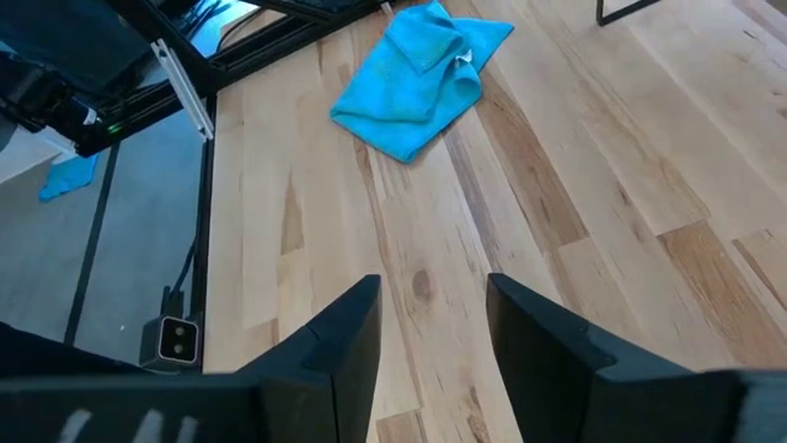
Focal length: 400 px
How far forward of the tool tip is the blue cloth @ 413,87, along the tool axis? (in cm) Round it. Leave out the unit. 42
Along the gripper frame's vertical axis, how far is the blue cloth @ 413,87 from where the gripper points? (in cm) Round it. up by 4
